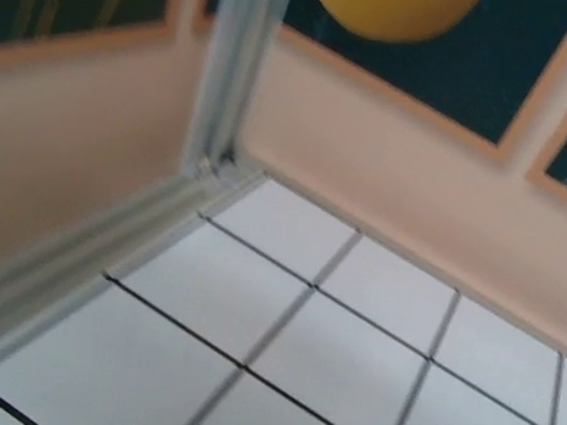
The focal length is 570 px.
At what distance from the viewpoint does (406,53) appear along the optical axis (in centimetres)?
46.5

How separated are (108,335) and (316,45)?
30.1cm

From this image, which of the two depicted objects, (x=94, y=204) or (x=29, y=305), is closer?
(x=29, y=305)

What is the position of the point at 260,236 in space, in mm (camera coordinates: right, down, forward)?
(-17, 19, 450)

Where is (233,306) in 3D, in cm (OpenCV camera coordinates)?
(-3.3, 6.3, 37.9)

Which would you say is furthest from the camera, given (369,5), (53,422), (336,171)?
(336,171)

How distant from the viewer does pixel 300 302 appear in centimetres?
40.3

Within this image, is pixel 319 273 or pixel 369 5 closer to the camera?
pixel 319 273

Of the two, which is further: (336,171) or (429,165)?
(336,171)

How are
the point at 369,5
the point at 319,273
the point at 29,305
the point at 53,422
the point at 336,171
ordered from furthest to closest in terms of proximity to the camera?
the point at 336,171, the point at 369,5, the point at 319,273, the point at 29,305, the point at 53,422

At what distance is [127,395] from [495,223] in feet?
1.089

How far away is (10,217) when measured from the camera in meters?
0.363

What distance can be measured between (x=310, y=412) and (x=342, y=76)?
292 millimetres

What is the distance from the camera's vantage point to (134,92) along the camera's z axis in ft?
1.387

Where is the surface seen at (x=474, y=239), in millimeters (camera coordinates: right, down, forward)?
(171, 24, 493)

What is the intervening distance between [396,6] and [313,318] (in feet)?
0.834

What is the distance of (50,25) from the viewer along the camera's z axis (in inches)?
13.40

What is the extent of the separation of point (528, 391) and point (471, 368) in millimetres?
49

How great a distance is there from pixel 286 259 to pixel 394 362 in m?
0.114

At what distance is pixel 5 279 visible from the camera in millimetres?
338

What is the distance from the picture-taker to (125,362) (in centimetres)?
31.9

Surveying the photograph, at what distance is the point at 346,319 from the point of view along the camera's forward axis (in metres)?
0.402

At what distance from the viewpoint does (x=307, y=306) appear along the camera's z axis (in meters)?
0.401
